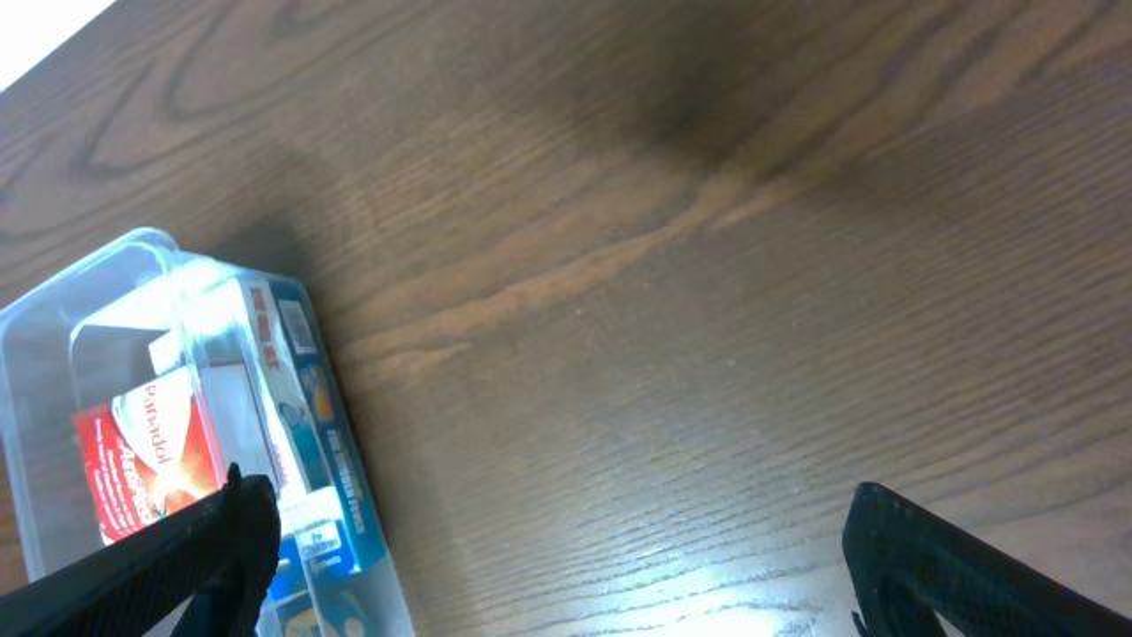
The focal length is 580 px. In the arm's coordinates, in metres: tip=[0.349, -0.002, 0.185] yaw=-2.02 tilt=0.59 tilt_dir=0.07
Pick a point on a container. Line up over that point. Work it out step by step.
Container: at (154, 317)
Spot straight below the gripper: (687, 416)
Offset right in the image ≈ -0.294 m
Offset up in the image ≈ 0.048 m
Image right, in the arm's axes = (cos(yaw), sin(yaw)) = (cos(-2.02), sin(-2.02)) = (-0.434, -0.901)
Image up, in the arm's axes = (-sin(yaw), cos(yaw)) = (0.901, -0.434)
Move = offset right × image right + offset up × image up = -0.294 × (-0.434, -0.901) + 0.048 × (0.901, -0.434) = (0.171, 0.244) m
New position = tip + move = (0.349, -0.002) + (0.171, 0.244) = (0.520, 0.242) m
Distance to move = √(0.171² + 0.244²) = 0.298 m
Lined up to begin with (within 0.02 m)? 0.298 ≥ 0.02, so no
